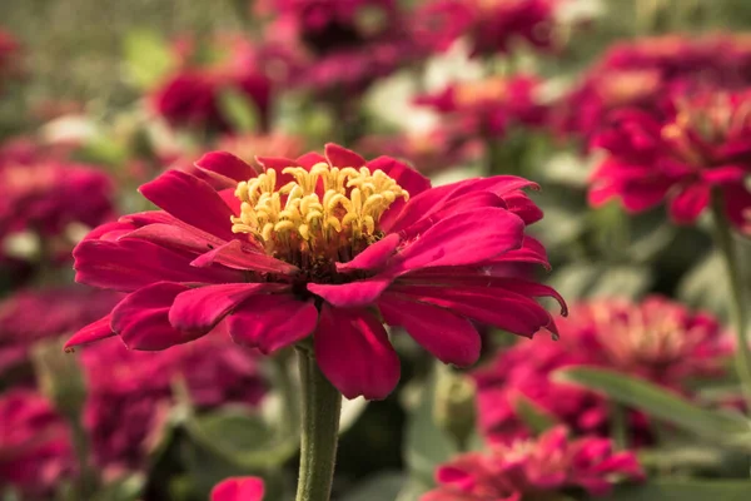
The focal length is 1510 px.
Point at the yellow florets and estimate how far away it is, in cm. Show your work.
Location: (313, 212)
Edges: (232, 218), (407, 198)
Size in pixels = √((407 − 232)² + (218 − 198)²) = 176 px
Real size ≈ 3.0 cm
Depth = focal length × real size ÷ size in pixels = 1510 × 3.0 ÷ 176 = 25.7 cm
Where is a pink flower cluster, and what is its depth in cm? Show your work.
Location: (601, 345)
Edges: (478, 400), (719, 327)
Size in pixels = √((719 − 478)² + (400 − 327)²) = 252 px
Real size ≈ 6.2 cm
Depth = focal length × real size ÷ size in pixels = 1510 × 6.2 ÷ 252 = 37.2 cm
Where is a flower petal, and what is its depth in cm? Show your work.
Location: (212, 304)
Edges: (169, 320), (282, 286)
Size in pixels = √((282 − 169)² + (320 − 286)²) = 118 px
Real size ≈ 1.7 cm
Depth = focal length × real size ÷ size in pixels = 1510 × 1.7 ÷ 118 = 21.8 cm
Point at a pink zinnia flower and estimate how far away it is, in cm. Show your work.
Location: (319, 261)
Edges: (75, 261), (545, 261)
Size in pixels = 545 − 75 = 470 px
Real size ≈ 7.3 cm
Depth = focal length × real size ÷ size in pixels = 1510 × 7.3 ÷ 470 = 23.5 cm
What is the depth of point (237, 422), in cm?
39.0
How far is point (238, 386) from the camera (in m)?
0.427
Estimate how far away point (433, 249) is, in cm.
22.9
